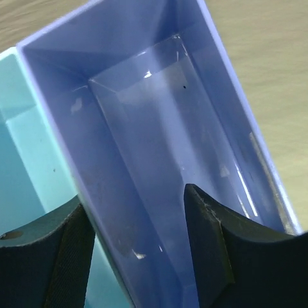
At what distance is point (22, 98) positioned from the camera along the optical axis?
0.528 feet

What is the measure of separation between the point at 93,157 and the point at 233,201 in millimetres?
97

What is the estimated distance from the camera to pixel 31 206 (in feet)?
0.60

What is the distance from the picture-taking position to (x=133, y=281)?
11.4 cm

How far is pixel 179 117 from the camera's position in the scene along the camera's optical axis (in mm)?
166

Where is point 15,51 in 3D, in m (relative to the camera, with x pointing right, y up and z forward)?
(-0.062, 0.046, 0.111)

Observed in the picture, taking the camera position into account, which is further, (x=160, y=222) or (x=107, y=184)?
(x=160, y=222)

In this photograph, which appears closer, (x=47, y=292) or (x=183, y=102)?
(x=47, y=292)

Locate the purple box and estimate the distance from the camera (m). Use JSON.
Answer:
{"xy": [162, 109], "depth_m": 0.168}

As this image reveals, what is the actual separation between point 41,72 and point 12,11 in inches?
4.16

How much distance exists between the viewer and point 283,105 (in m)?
0.15

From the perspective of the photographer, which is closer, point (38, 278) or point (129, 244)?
point (38, 278)

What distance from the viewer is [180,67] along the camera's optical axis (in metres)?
0.16

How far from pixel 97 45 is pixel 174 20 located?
0.160ft

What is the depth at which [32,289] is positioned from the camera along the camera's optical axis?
6.1 centimetres

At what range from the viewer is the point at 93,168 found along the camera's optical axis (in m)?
0.12

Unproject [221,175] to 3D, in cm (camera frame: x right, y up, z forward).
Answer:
(4.4, -1.4, 16.7)

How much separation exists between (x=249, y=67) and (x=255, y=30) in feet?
0.07
